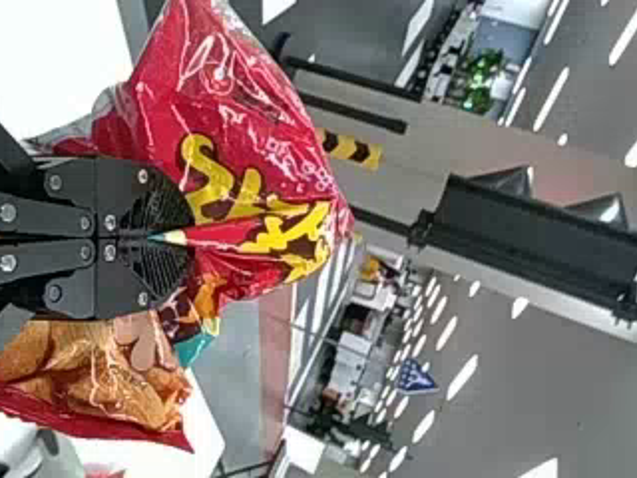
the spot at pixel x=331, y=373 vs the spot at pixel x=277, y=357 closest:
the spot at pixel x=277, y=357
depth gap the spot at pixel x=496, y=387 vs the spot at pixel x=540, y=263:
3.65 metres
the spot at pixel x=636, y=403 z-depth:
2.54 metres
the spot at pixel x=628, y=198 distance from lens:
2.34 metres
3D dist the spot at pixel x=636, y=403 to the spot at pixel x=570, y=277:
1.66 metres
